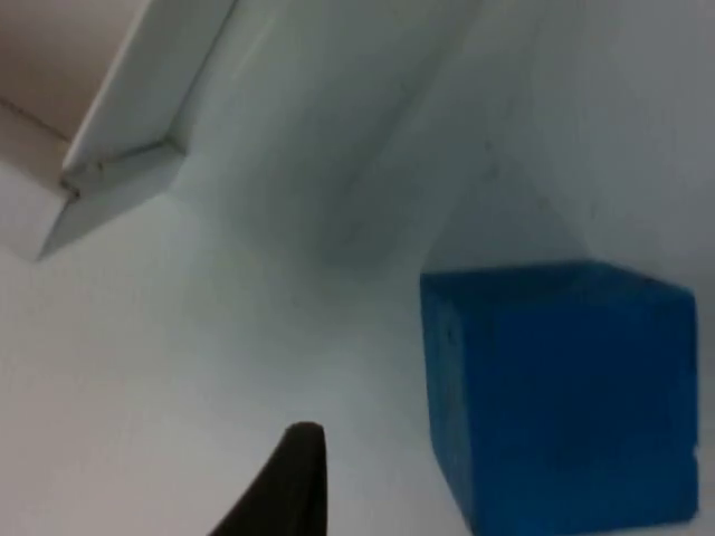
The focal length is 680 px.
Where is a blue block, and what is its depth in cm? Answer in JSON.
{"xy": [562, 365], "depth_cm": 13.9}
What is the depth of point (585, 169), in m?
0.184
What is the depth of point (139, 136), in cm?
14.5
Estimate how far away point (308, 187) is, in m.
0.179
